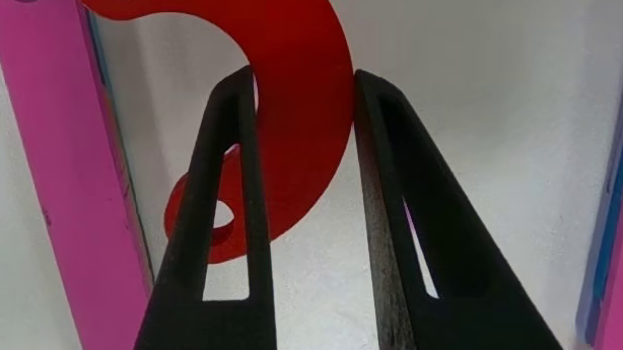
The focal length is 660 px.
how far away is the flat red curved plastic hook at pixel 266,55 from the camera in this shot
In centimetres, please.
approx. 12.4 cm
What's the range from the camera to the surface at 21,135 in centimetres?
approx. 13.8 cm
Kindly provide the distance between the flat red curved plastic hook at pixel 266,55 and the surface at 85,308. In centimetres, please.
approx. 7.8 cm
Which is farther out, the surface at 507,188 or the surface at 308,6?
the surface at 507,188
